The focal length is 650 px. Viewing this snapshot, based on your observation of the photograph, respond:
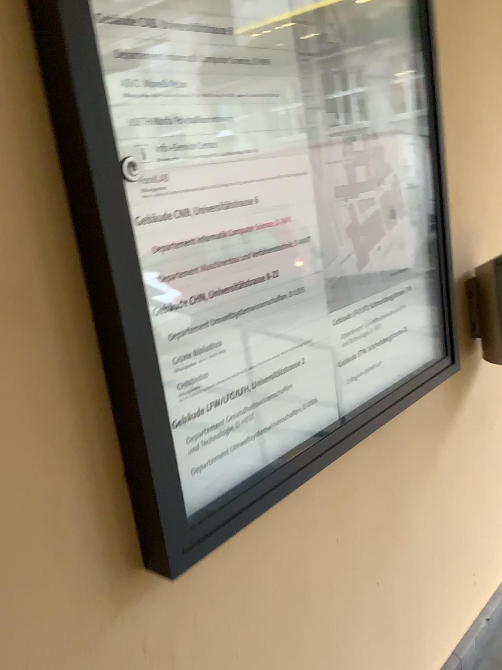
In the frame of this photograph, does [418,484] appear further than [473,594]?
No

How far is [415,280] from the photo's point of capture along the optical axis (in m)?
1.46

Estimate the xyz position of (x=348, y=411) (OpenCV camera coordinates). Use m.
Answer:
(0.19, 0.15, 1.29)

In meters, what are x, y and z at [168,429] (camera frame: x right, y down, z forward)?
(-0.12, 0.13, 0.93)

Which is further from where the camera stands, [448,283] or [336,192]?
[448,283]

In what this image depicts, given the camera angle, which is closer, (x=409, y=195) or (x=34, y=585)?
(x=34, y=585)

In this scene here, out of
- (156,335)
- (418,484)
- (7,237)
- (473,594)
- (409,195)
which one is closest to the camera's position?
(7,237)

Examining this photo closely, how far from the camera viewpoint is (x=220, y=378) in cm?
102

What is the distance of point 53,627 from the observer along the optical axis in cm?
84

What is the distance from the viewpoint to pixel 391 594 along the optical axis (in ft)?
4.98

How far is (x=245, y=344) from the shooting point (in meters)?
1.05

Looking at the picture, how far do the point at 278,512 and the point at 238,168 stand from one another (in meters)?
0.62

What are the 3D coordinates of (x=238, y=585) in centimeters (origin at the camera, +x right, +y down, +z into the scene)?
(-2, 43, 112)

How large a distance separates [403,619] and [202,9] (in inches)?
54.5

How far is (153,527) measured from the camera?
0.91 meters

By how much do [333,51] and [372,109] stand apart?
6.8 inches

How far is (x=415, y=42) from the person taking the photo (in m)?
1.41

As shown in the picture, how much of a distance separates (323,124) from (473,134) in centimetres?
86

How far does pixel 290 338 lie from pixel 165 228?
331 mm

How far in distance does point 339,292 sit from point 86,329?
1.82 ft

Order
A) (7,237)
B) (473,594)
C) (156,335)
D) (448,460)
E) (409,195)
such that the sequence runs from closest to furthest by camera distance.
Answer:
(7,237) → (156,335) → (409,195) → (448,460) → (473,594)

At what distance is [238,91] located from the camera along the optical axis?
1013mm

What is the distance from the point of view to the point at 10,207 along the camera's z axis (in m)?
0.77
